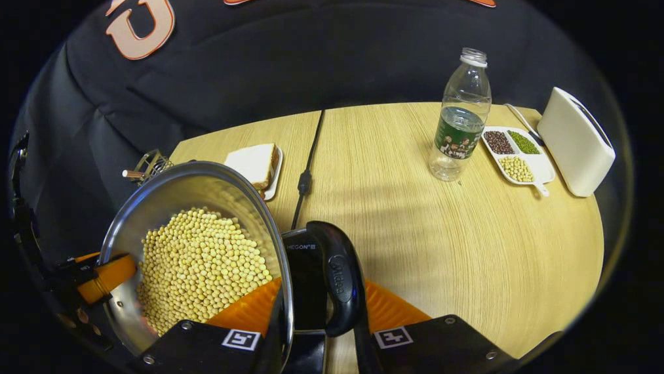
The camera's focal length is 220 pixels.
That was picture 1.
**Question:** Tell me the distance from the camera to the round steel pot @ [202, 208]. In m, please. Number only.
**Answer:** 0.213

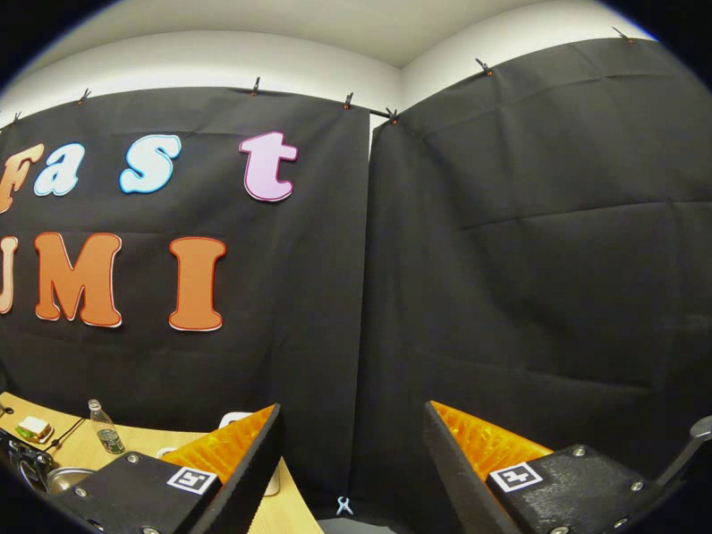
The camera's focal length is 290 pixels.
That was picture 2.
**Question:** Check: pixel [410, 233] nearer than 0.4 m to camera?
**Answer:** No

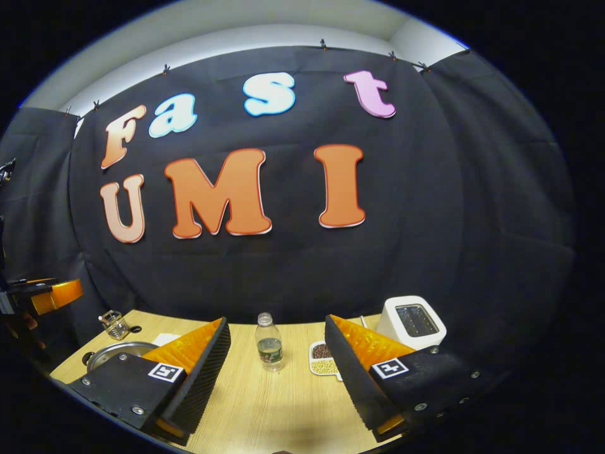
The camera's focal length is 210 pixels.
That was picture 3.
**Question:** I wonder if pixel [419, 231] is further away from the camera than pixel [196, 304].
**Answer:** No

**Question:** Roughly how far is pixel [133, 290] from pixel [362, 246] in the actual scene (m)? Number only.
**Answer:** 0.930

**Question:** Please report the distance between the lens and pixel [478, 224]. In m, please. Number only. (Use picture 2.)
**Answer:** 0.605

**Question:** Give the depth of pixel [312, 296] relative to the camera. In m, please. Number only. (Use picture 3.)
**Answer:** 0.662

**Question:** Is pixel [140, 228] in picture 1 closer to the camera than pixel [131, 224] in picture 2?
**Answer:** Yes

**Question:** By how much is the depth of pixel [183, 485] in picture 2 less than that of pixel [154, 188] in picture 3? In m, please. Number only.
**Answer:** 0.534

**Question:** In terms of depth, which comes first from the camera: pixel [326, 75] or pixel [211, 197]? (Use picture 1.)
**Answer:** pixel [211, 197]

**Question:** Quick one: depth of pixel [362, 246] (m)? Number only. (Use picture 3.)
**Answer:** 0.610

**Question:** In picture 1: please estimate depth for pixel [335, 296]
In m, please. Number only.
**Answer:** 0.105

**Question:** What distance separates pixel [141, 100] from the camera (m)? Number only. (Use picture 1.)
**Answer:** 0.414

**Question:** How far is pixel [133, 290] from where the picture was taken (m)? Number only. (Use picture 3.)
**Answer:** 0.632

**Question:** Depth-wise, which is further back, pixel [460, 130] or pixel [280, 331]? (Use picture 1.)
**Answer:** pixel [460, 130]

